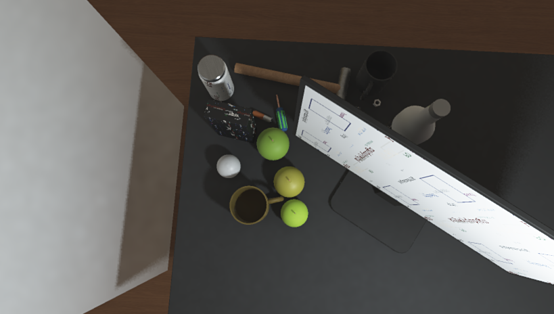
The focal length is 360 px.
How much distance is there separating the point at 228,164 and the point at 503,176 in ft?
2.206

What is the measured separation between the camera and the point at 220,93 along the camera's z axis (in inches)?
33.67

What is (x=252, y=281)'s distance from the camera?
850 millimetres

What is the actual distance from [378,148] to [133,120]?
2.774 ft

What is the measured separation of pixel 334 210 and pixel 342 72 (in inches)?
13.56

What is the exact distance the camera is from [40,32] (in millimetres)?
678

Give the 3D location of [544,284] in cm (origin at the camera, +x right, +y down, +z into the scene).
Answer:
(62.9, 30.0, 84.2)

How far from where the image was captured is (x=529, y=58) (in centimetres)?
92.7

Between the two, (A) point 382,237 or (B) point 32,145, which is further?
(A) point 382,237

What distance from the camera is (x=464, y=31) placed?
5.547ft

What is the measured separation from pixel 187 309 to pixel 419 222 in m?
0.584

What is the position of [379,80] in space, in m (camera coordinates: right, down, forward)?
(0.232, -0.173, 0.813)

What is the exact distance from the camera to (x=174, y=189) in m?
1.580

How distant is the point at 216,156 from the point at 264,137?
0.143m

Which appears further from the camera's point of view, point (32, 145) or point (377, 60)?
point (377, 60)

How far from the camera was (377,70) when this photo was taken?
36.23 inches

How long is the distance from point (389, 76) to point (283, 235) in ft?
1.525

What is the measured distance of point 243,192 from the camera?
0.878 metres

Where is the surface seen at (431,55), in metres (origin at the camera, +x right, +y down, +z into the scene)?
(0.403, -0.265, 0.931)

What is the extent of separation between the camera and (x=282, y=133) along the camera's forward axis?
0.842 meters

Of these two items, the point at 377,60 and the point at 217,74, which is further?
the point at 377,60
